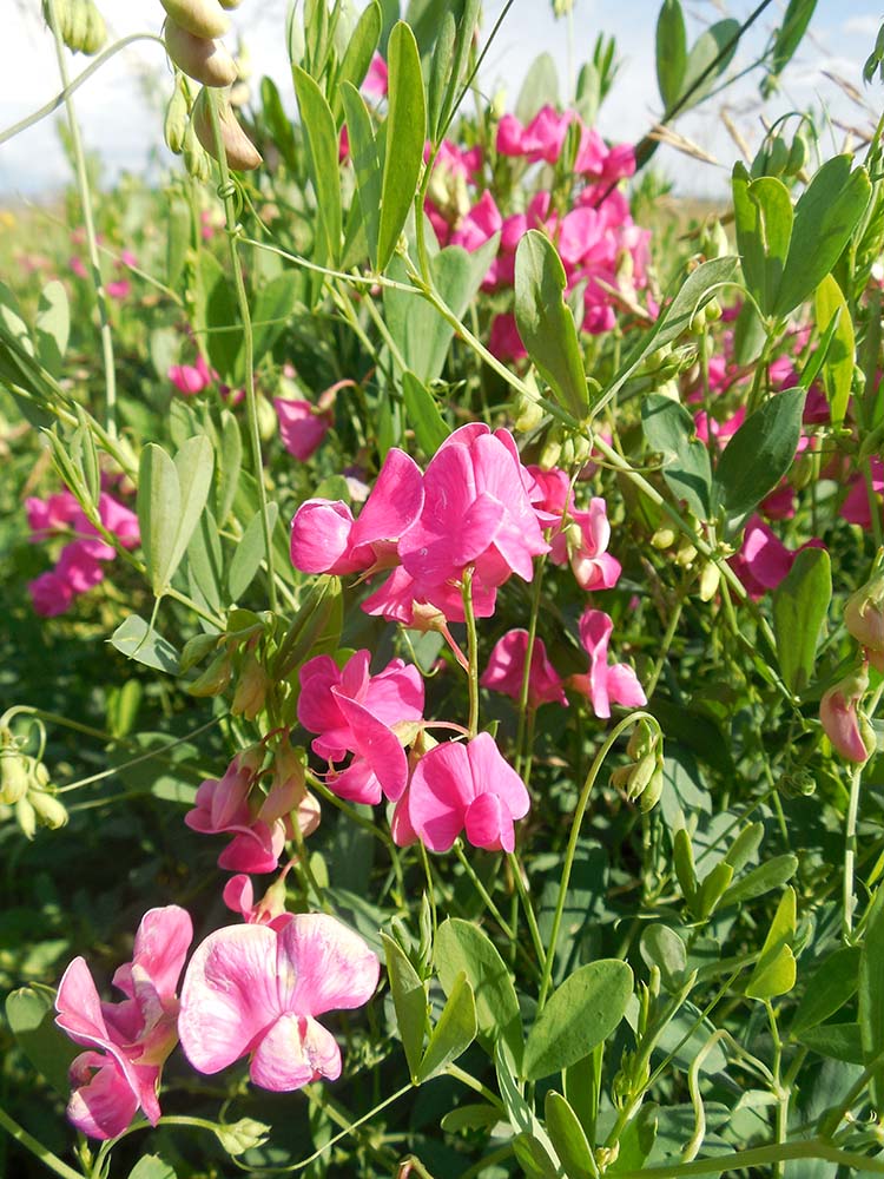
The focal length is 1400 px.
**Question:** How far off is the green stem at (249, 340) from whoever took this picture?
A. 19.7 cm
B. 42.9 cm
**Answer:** A.

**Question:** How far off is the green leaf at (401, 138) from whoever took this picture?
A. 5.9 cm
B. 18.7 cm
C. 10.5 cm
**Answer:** B.

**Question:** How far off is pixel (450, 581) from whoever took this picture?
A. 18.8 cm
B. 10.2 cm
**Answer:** A.

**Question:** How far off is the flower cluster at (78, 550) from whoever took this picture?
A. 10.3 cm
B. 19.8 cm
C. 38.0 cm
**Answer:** C.

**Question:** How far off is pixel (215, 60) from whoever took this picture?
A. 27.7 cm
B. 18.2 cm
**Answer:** B.

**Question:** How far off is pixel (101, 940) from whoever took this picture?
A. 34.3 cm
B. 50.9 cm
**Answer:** A.

